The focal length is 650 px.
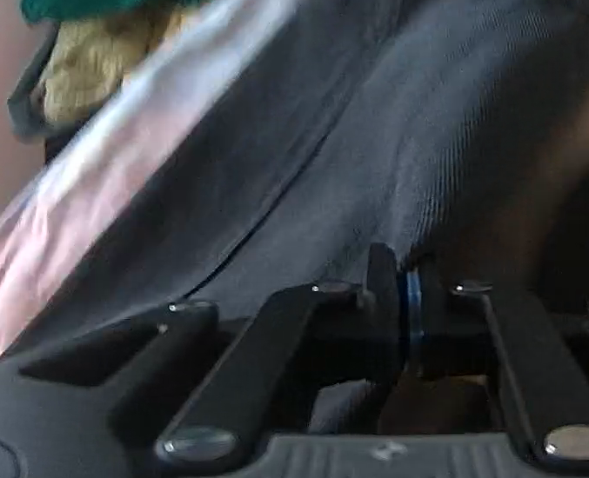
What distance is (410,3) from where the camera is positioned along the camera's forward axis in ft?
0.95

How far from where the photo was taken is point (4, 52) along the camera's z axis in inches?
57.16

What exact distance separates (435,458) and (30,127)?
1380mm

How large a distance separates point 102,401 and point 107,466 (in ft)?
0.04

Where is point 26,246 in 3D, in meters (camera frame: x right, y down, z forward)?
(-0.184, 0.012, 0.420)

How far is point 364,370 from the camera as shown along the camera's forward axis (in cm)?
9.9

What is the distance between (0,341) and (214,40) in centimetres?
24.4

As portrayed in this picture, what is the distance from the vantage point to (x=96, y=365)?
82 millimetres

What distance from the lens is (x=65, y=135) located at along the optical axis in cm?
123.7

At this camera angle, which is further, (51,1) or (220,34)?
(51,1)

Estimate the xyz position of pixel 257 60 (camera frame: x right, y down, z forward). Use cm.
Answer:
(-2.3, -10.3, 36.6)

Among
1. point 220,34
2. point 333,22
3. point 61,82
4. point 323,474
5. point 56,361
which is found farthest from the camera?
point 61,82

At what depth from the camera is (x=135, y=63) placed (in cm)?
115.9

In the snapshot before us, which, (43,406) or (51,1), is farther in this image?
(51,1)

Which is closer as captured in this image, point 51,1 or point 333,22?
point 333,22

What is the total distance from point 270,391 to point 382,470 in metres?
0.02

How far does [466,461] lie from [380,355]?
0.131 ft

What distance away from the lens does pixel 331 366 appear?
0.321ft

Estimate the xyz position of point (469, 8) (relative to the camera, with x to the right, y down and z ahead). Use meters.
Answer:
(0.067, -0.089, 0.233)

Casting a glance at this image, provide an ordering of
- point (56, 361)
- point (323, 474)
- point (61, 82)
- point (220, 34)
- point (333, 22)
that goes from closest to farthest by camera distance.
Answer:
point (323, 474) → point (56, 361) → point (333, 22) → point (220, 34) → point (61, 82)

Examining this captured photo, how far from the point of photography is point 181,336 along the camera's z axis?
0.09 m

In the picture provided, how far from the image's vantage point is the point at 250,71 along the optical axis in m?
0.36

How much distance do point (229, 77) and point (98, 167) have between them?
0.11 m
